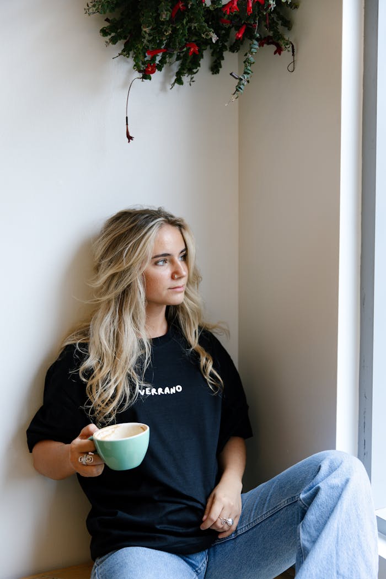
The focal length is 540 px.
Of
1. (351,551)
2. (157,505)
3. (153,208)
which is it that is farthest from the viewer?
(153,208)

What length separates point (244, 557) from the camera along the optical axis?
4.41ft

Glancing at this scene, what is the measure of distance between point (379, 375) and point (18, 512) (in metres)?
1.05

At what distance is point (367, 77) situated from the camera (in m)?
1.35

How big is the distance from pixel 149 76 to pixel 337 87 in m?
0.51

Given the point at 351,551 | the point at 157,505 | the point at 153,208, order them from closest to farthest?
1. the point at 351,551
2. the point at 157,505
3. the point at 153,208

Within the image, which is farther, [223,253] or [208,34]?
[223,253]

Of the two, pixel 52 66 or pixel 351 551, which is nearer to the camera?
pixel 351 551

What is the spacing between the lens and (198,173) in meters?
1.72

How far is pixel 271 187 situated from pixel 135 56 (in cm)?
54

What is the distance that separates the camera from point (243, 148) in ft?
5.77

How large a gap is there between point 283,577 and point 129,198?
47.1 inches

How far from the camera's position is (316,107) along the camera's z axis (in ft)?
4.71

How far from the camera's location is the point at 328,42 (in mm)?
1373

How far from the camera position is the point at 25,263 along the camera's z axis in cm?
149

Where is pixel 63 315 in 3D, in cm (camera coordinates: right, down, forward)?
(-37, 8, 155)

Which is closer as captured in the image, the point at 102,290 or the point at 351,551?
the point at 351,551

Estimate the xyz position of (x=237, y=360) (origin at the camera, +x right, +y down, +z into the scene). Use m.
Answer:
(0.15, 0.24, 1.85)

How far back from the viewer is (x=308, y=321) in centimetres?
149

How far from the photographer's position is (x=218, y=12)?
1552mm

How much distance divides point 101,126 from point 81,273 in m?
0.43

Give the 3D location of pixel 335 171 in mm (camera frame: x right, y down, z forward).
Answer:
(362, -300, 1372)

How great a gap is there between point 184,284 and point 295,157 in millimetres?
478
